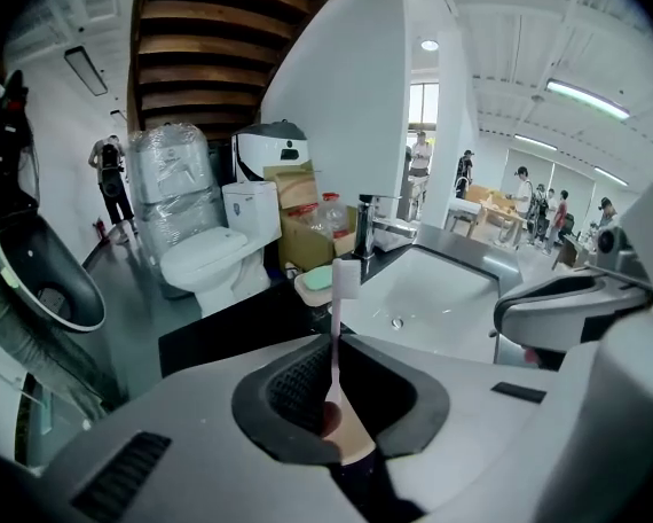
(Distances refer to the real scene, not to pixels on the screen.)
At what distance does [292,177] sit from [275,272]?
2.305 feet

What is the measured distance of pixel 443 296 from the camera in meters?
0.36

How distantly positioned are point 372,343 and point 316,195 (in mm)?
1181

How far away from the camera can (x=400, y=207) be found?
1.72m

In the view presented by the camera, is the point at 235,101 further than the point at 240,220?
Yes

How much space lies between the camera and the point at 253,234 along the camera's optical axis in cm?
92.1

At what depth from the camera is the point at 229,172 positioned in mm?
1314

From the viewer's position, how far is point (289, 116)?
1.29m

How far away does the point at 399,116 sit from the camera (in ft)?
2.60

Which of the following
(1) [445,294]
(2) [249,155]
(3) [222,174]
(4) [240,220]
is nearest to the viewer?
(1) [445,294]

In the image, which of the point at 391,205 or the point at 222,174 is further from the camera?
the point at 222,174

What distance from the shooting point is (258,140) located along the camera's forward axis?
3.247 ft

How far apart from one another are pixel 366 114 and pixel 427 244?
0.98 metres

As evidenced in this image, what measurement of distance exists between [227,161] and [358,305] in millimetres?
1697

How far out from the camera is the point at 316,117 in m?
1.13

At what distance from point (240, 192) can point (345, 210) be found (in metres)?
0.74

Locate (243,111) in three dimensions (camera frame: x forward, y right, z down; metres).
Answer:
(1.572, -1.039, -1.805)

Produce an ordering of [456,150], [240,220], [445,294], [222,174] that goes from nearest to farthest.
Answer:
[445,294] → [240,220] → [456,150] → [222,174]

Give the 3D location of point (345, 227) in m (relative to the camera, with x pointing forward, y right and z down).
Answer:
(1.240, 0.138, -0.248)

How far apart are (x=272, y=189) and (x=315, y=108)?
0.88 metres

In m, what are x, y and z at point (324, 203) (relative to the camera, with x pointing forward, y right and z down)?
(1.204, -0.014, -0.419)

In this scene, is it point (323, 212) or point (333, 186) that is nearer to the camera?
point (323, 212)

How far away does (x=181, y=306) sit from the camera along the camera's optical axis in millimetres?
983
